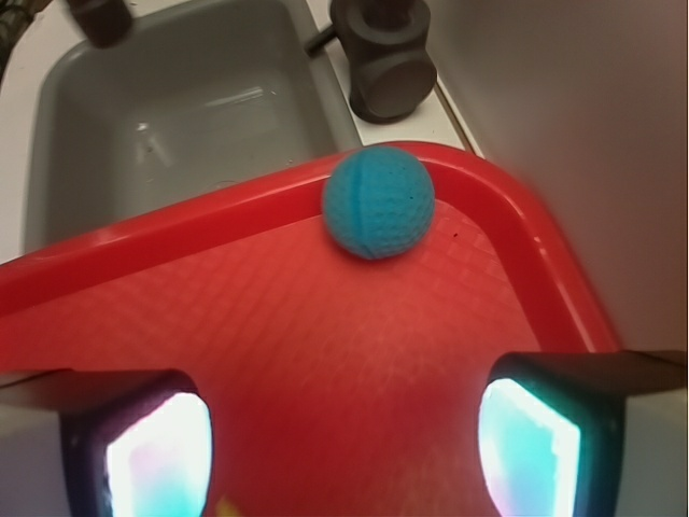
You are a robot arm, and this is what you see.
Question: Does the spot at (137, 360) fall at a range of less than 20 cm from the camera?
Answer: yes

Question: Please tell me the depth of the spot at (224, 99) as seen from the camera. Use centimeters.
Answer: 26 cm

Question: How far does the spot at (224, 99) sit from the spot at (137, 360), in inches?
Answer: 8 in

